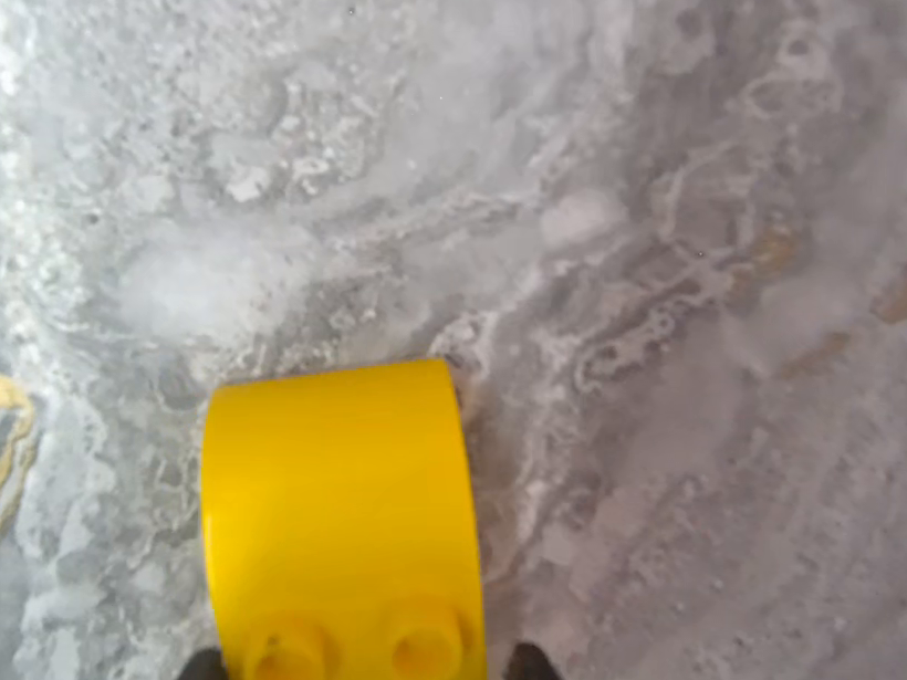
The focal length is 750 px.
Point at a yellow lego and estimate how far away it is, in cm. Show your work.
Position in the image: (337, 500)
Edges: (213, 611), (479, 577)
Apparent size = √((479 − 213)² + (611 − 577)²) = 268 px
Actual size ≈ 3.1 cm
Distance from the camera = focal length × actual size ÷ apparent size = 750 × 3.1 ÷ 268 = 8.7 cm
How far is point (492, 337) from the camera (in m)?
0.10
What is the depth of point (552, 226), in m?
0.10
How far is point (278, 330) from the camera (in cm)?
9.8
